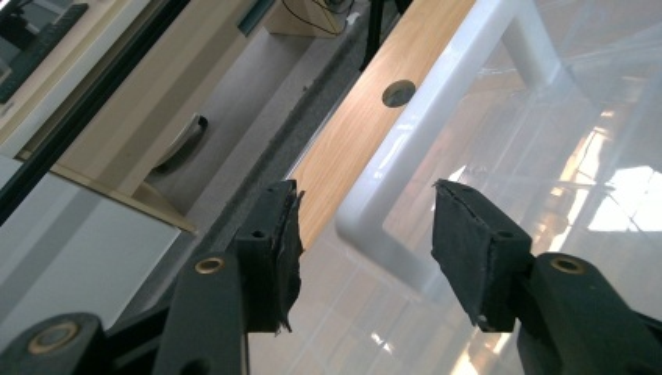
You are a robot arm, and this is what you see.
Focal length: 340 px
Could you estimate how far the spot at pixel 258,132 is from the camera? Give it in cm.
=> 160.7 cm
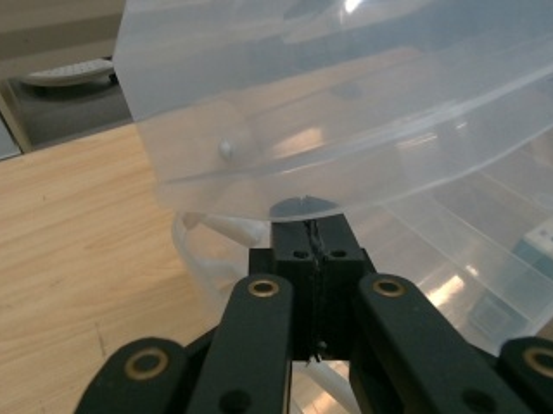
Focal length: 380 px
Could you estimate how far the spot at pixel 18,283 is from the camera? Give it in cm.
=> 29.8 cm
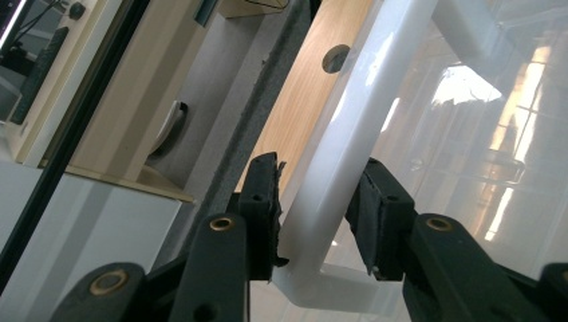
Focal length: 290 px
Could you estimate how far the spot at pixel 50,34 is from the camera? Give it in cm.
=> 144.9 cm
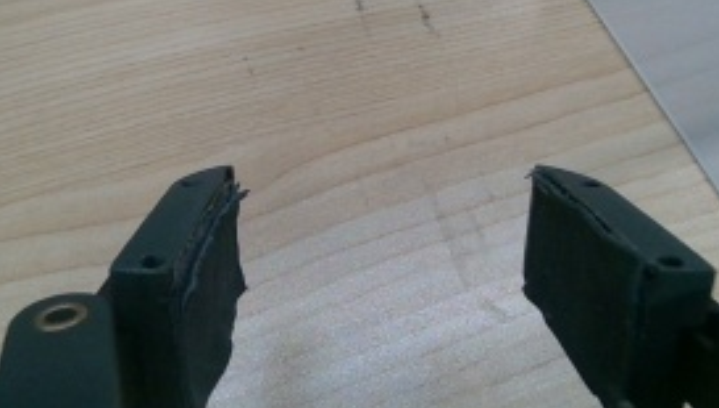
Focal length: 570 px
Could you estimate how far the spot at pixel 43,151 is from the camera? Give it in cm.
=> 17.2 cm
